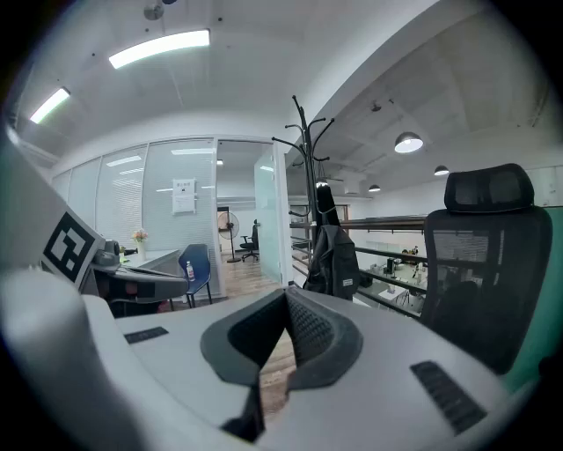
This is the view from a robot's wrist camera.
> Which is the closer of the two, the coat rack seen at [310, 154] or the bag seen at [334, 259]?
The nearer one is the bag.
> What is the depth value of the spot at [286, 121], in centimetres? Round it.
197 cm.
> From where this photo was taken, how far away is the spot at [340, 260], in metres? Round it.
The camera is 0.55 m from the spot at [340, 260].
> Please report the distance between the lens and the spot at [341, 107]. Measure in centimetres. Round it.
Depth: 100 cm.
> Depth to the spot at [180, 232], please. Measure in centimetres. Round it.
I'd estimate 151 cm.
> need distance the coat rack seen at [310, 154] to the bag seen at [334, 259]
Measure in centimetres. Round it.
Around 56 cm.
